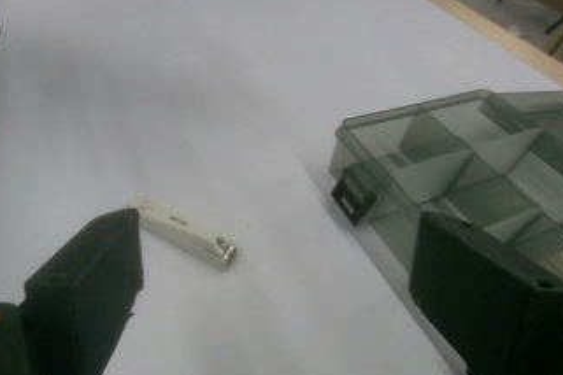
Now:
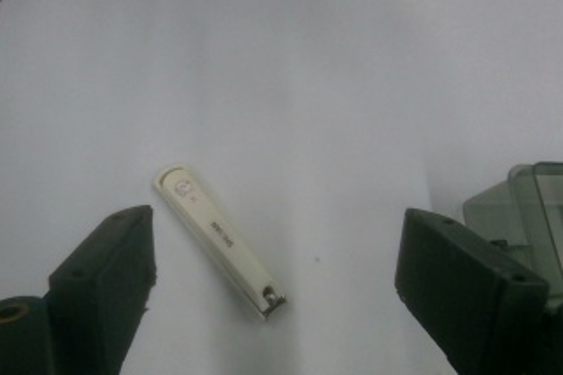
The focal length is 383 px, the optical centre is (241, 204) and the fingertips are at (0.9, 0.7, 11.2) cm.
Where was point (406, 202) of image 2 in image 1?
[293, 178]
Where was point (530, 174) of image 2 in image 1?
[345, 129]
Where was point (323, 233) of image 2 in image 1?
[247, 209]
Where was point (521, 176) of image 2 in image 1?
[341, 132]
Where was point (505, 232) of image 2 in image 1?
[354, 176]
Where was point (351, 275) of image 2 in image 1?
[276, 229]
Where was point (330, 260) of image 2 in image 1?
[259, 225]
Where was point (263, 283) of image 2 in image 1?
[215, 236]
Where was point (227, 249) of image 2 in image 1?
[185, 227]
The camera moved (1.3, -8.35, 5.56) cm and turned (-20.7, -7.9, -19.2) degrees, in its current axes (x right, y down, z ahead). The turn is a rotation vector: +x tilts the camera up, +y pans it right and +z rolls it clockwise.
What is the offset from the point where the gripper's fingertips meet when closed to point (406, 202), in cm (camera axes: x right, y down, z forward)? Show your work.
Match in image 1: (293, 178)
Lens distortion: small
Corrected for the turn = (293, 178) rotated by (20.7, 7.9, 19.2) degrees = (386, 60)
Shift in y = 60 - 202 = -142 px
Pixels from centre = 60 - 204 = -144 px
Depth = (focal length * move down - pixels from centre * move ahead) / shift = (383 * (-8.35) - (-144) * 5.56) / (-142) = (-3198.05 - (-800.64)) / (-142) = -2397.41 / (-142) = 16.9 cm
Right of the camera = (x - centre x) * depth / focal length = (406 - 241) * 16.9 / 383 = 7.3 cm
Down from the camera = (y - centre y) * depth / focal length = (202 - 204) * 16.9 / 383 = -0.1 cm
Offset = (right, down, depth) - fingertips = (7.3, -0.1, 16.9) - (0.9, 0.7, 11.2) = (6.4, -0.8, 5.7) cm
Between the fingers? no
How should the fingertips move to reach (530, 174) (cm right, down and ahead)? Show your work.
Match in image 1: (345, 129)
Lens distortion: small
Corrected for the turn = (345, 129) rotated by (20.7, 7.9, 19.2) degrees = (472, 20)
Shift in y = 20 - 174 = -154 px
Pixels from centre = 20 - 204 = -184 px
Depth = (focal length * move down - pixels from centre * move ahead) / shift = (383 * (-8.35) - (-184) * 5.56) / (-154) = (-3198.05 - (-1023.04)) / (-154) = -2175.01 / (-154) = 14.1 cm
Right of the camera ≈ 10.8 cm
Down from the camera ≈ -1.1 cm
Offset = (right, down, depth) - fingertips = (10.8, -1.1, 14.1) - (0.9, 0.7, 11.2) = (9.9, -1.8, 2.9) cm
Between the fingers? no
